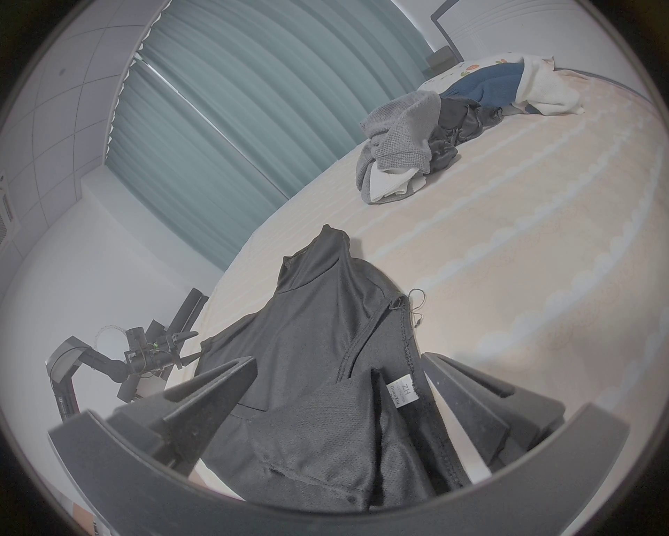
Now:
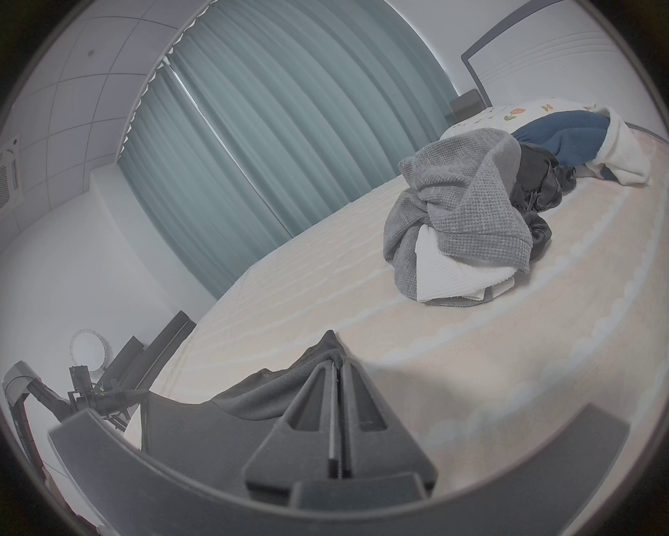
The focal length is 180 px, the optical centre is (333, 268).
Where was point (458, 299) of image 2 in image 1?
[393, 196]
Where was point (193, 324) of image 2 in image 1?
[207, 297]
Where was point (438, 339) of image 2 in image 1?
[382, 216]
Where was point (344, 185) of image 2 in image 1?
[331, 145]
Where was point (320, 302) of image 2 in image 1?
[317, 225]
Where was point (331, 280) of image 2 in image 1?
[324, 212]
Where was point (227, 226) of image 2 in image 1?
[225, 200]
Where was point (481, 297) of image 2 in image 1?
[405, 191]
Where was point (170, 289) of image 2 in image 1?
[180, 269]
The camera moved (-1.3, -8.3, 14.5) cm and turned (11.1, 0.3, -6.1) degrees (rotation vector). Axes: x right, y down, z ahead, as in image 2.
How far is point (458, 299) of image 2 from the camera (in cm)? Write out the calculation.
Same point in image 1: (393, 196)
Lens distortion: too large to triangulate
Depth by eye ≈ 15.3 cm
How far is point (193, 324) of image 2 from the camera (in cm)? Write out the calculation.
Same point in image 1: (207, 297)
Lens distortion: too large to triangulate
Depth by eye ≈ 181.5 cm
